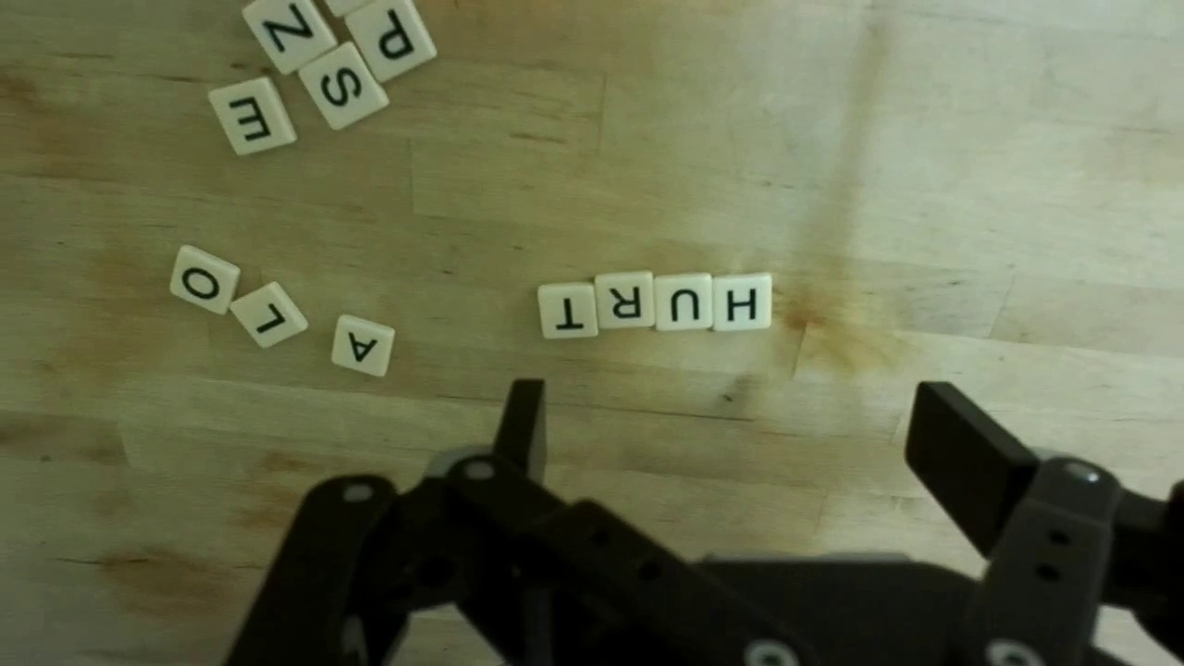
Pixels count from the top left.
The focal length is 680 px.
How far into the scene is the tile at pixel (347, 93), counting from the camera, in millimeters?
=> 191 mm.
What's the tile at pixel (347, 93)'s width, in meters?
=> 0.019 m.
